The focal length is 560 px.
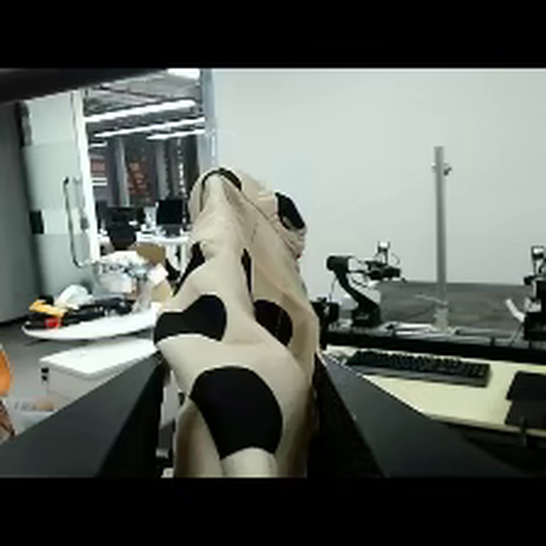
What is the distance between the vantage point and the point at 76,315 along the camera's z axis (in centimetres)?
332.2

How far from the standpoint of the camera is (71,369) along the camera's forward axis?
2661mm

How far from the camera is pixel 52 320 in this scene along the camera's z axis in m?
3.221

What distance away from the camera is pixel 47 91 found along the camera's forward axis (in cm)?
47.8

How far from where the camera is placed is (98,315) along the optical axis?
3.443m

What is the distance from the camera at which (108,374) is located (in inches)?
103.73
